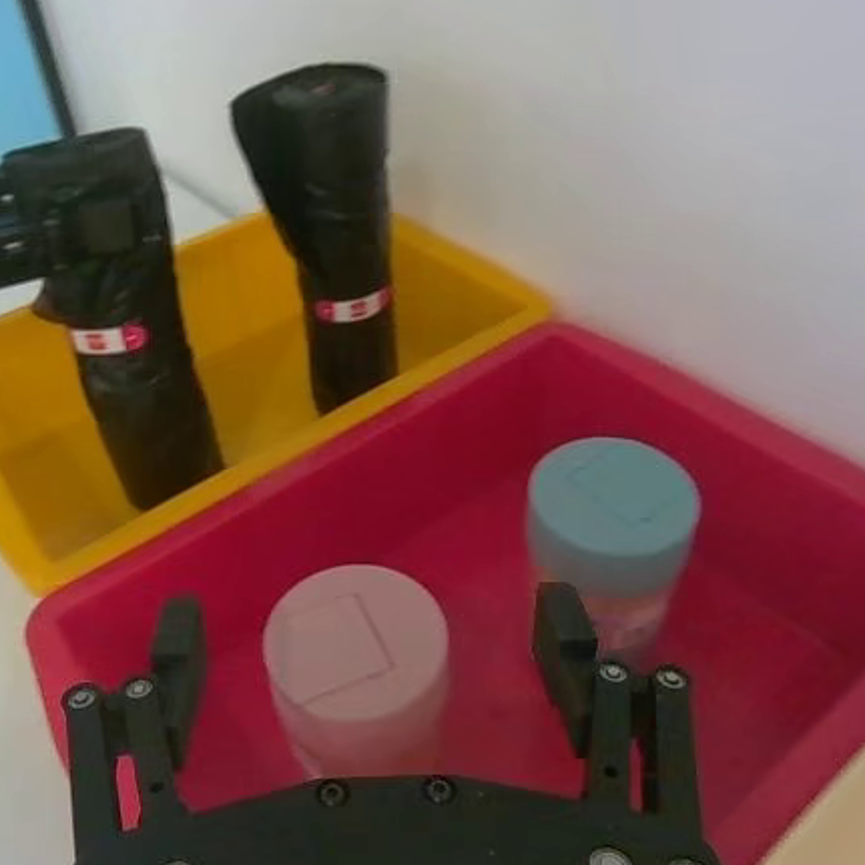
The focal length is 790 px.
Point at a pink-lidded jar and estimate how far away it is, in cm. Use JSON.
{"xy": [356, 695], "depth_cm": 19.4}
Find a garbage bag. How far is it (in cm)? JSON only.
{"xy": [127, 356], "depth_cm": 30.2}
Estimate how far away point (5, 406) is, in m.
0.386
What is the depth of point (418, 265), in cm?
38.4
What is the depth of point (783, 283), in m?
0.255
